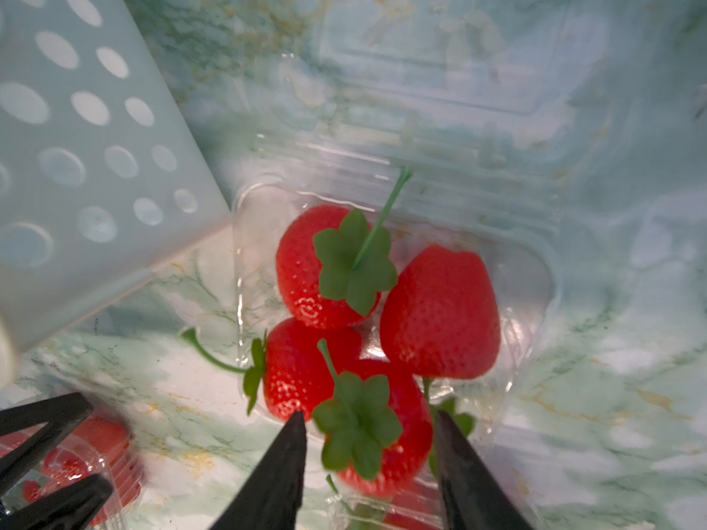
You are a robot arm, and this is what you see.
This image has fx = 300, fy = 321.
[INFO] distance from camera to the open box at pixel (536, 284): 11 cm
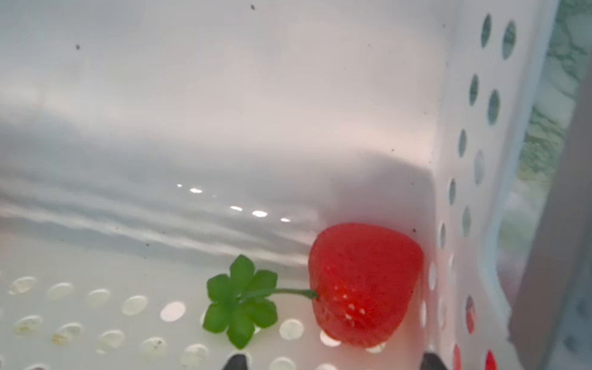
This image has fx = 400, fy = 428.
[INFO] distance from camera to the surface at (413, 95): 13 cm
